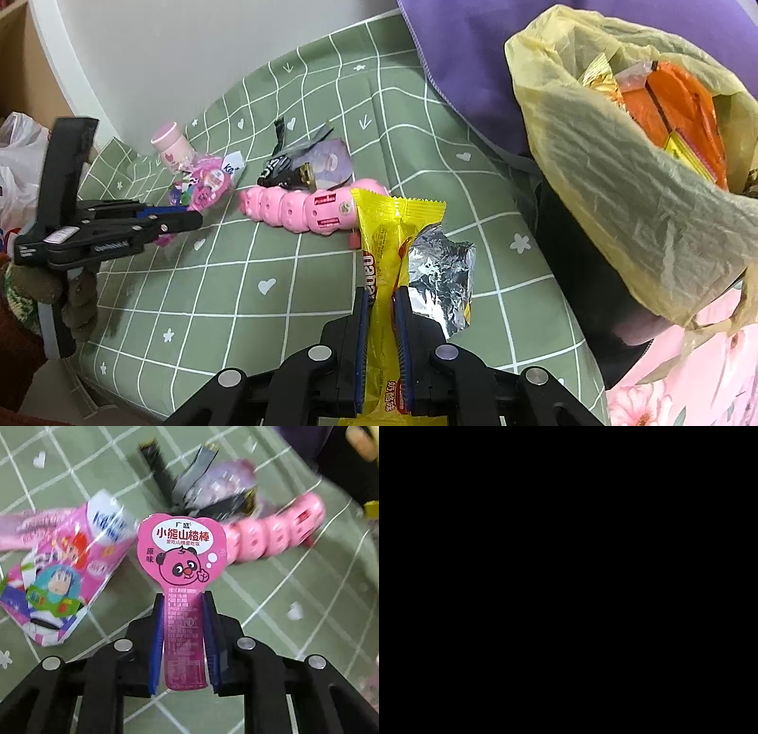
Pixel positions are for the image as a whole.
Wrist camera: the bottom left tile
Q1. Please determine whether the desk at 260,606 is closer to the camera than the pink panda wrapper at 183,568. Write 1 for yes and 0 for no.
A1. 0

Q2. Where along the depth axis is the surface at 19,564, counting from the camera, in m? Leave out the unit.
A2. 0.143

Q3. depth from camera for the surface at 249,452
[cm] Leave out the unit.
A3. 20.8

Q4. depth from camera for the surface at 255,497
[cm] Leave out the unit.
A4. 19.3

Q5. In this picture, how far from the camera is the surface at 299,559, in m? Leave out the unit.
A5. 0.198

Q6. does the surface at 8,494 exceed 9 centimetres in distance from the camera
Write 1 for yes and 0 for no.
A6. 1

